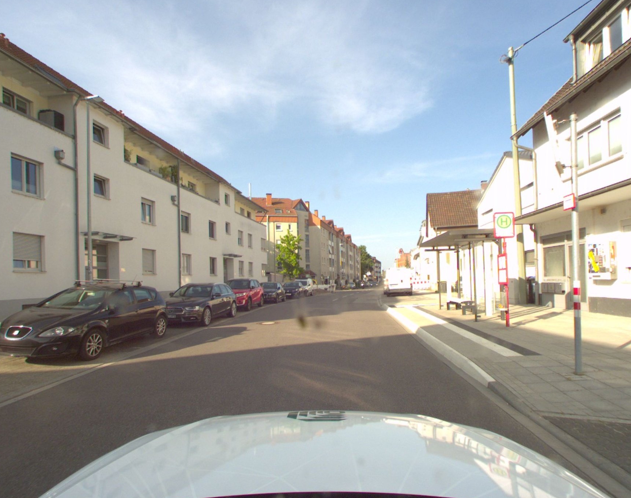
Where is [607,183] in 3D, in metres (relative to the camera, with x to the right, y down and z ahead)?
(8.01, -1.74, 10.03)

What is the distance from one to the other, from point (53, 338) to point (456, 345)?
749 centimetres

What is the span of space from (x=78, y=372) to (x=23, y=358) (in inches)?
72.2

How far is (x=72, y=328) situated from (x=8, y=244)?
8.27 m

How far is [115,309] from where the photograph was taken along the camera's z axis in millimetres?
7628

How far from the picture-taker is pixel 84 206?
15357 mm

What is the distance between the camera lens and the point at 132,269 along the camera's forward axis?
712 inches

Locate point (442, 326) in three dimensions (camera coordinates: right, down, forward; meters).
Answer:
(3.35, 2.03, 9.28)

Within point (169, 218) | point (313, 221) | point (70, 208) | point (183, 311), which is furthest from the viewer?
point (313, 221)

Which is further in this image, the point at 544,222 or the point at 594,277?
the point at 544,222

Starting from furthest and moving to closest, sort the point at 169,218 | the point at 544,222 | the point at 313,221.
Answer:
the point at 313,221 → the point at 169,218 → the point at 544,222

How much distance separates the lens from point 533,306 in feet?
40.8

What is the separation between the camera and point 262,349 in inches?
291

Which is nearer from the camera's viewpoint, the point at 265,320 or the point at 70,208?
the point at 265,320

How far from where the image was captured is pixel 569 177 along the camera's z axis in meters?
11.4

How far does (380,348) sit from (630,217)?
745 cm

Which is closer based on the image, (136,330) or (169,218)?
(136,330)

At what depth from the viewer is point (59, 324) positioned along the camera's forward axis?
21.1 feet

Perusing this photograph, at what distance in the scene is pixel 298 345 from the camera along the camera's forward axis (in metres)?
7.83

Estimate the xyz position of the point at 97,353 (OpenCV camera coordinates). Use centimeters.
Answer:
(-440, 208, 694)

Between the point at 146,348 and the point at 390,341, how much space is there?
5.82m

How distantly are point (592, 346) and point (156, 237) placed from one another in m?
19.9

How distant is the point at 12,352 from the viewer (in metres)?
6.10
